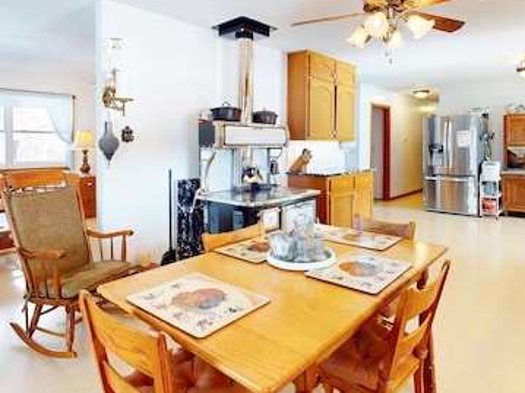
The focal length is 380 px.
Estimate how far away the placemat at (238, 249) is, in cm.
197.1
